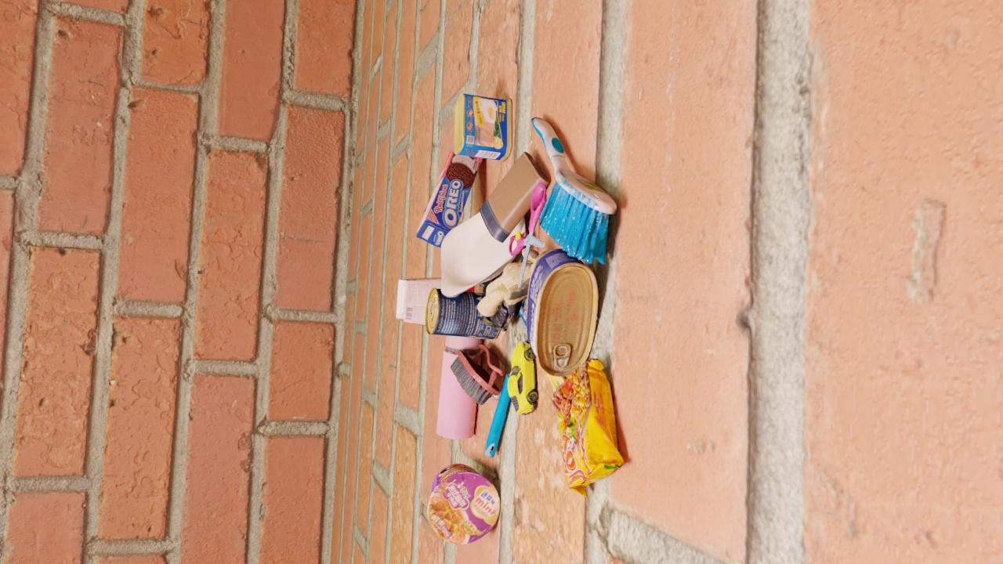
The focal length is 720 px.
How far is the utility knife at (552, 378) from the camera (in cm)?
96.9
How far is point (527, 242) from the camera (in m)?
0.874
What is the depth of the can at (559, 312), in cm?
84.2
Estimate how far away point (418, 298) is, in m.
1.265
